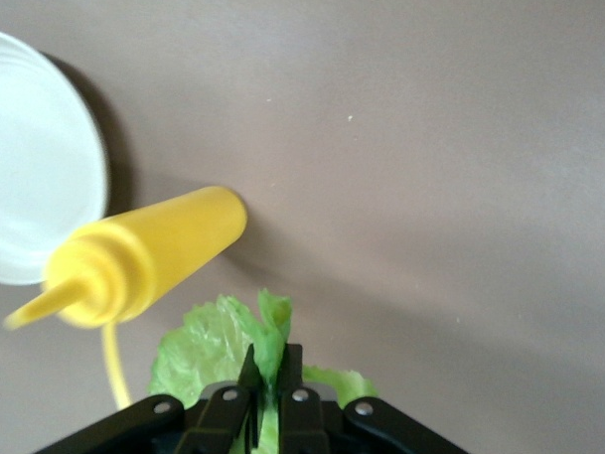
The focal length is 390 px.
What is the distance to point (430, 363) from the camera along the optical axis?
0.969 ft

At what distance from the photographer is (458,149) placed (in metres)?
0.257

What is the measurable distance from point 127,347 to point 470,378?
0.293 m

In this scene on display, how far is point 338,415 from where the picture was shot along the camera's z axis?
11.4 cm

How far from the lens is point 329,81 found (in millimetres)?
261

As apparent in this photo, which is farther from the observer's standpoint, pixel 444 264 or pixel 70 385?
pixel 70 385

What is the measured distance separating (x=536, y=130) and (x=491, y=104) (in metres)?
0.034

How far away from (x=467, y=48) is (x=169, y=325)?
1.017 feet

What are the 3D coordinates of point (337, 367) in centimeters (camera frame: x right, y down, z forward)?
(2.8, 11.3, 31.0)

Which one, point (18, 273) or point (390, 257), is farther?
point (18, 273)

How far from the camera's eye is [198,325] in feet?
0.567

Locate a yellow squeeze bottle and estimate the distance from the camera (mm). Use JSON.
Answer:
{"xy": [141, 262], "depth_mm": 166}

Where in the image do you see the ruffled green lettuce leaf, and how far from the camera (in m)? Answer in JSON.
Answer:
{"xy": [216, 336], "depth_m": 0.168}

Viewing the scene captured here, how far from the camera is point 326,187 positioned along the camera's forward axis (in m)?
0.278

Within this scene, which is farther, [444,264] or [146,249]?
[444,264]

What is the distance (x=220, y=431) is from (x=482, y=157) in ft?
0.768

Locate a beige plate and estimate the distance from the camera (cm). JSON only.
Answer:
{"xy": [22, 157], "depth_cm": 31.1}

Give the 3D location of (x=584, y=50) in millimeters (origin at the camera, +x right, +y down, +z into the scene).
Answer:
(171, -107, 231)

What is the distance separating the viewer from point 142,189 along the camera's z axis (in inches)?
12.04

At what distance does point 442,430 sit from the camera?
30.8 centimetres
